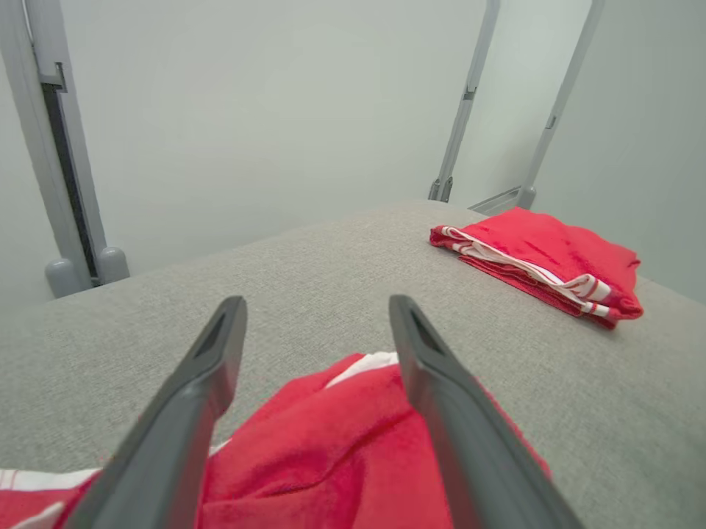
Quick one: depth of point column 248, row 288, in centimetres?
30.5 centimetres
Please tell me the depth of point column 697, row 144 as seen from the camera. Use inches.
33.6 inches
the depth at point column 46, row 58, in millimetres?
412 millimetres
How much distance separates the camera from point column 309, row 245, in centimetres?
40.0 centimetres
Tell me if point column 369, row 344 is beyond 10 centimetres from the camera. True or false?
True
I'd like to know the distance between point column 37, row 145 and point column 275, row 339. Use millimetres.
457 millimetres
